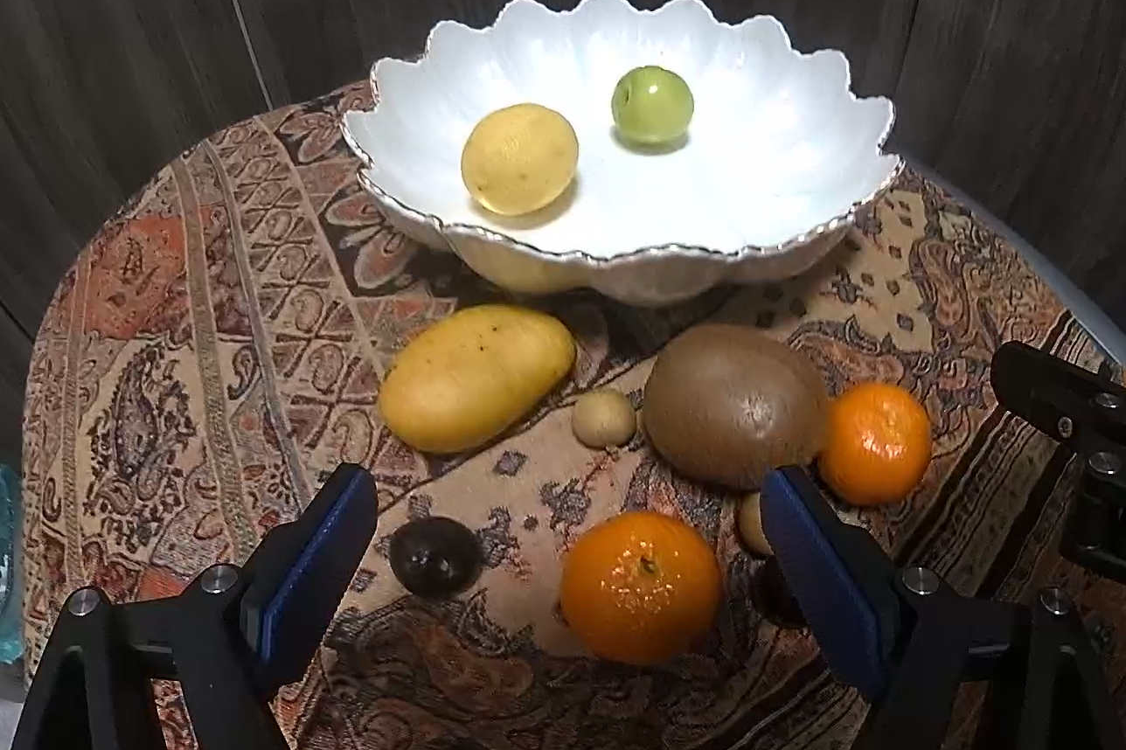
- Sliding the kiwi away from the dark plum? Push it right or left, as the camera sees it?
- Right.
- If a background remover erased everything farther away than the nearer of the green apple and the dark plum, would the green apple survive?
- No.
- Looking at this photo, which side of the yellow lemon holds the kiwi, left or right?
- Right.
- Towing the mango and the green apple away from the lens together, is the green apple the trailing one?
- No.
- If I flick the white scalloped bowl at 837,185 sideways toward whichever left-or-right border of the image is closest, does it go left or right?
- Right.
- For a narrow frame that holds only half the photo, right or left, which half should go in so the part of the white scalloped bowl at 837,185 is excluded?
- Left.
